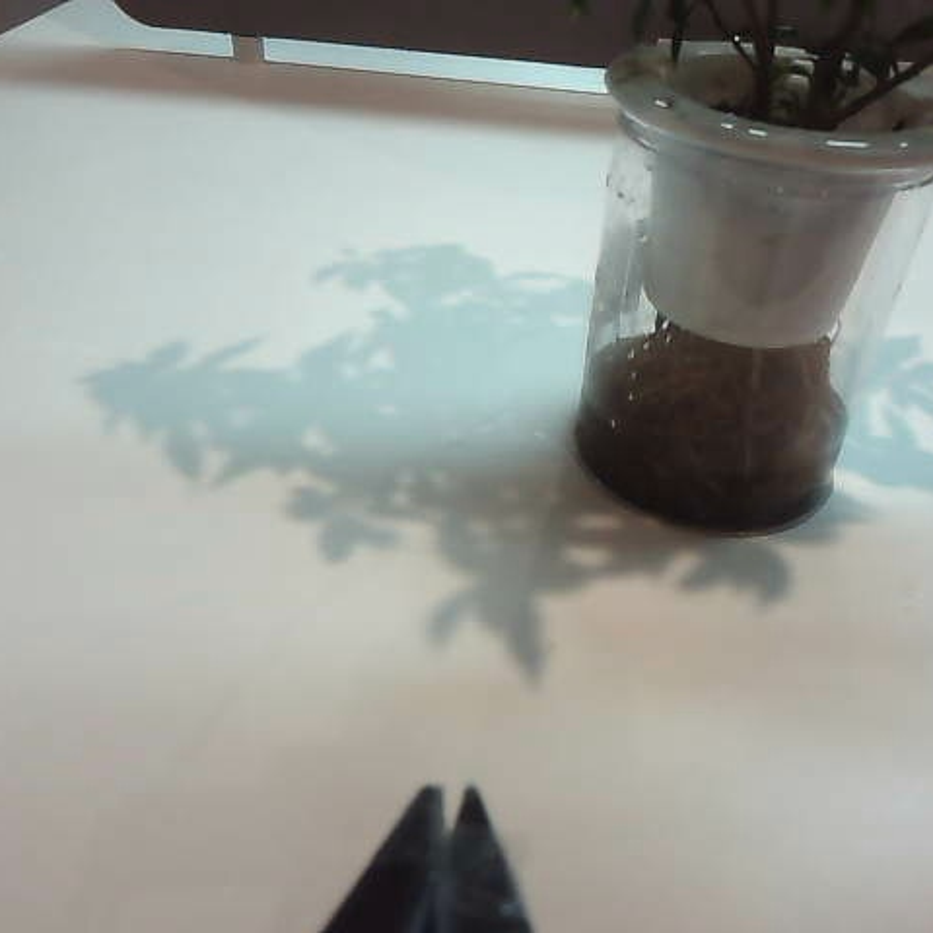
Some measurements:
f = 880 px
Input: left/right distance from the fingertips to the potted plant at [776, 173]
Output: 7.2 centimeters right.
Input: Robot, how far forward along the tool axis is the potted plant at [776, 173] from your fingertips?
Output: 18.0 centimeters.
